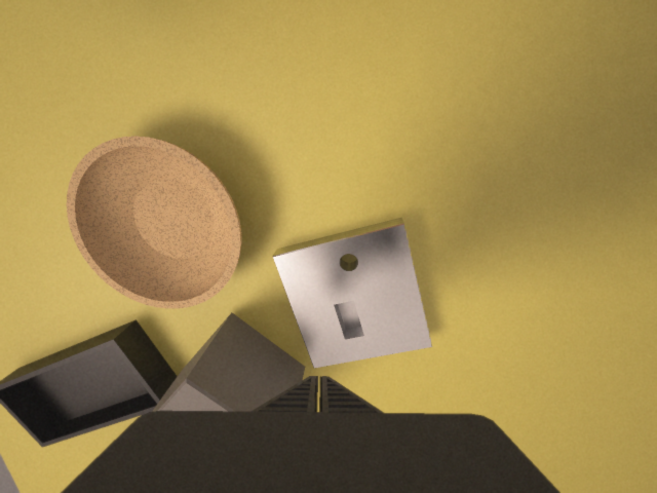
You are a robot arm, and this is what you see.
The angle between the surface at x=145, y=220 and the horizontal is 0 deg.
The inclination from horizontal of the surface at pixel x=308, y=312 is 0 deg.
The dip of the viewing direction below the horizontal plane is 69 deg.
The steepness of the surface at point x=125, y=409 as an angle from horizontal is 90 deg.
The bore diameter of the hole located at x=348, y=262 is 10mm.
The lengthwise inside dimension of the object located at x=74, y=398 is 99mm.
